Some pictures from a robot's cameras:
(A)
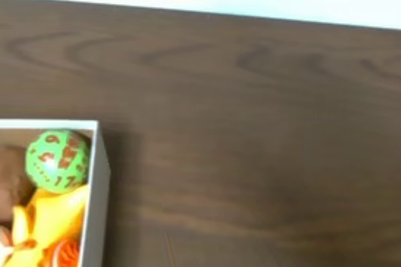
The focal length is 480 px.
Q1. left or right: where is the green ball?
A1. Left.

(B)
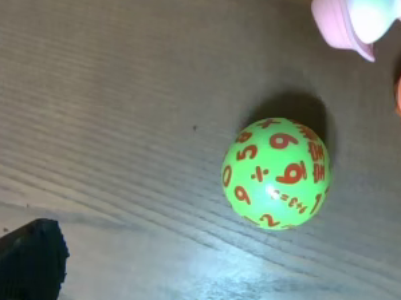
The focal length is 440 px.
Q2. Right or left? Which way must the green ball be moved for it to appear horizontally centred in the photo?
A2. Left.

